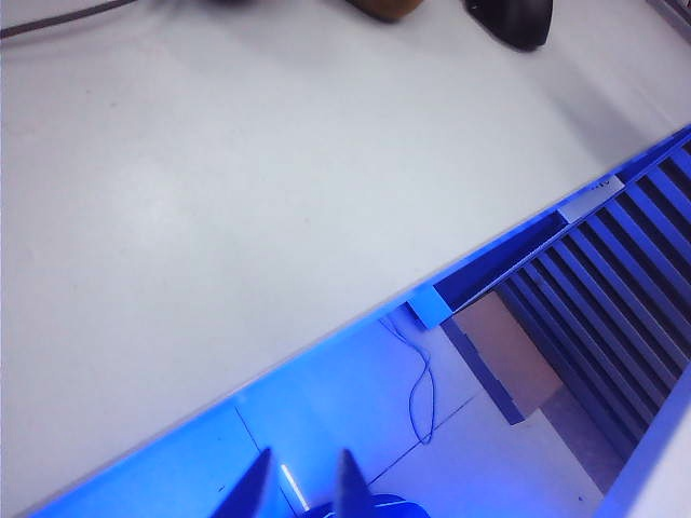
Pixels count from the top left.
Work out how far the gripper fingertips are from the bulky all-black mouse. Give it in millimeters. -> 333 millimetres
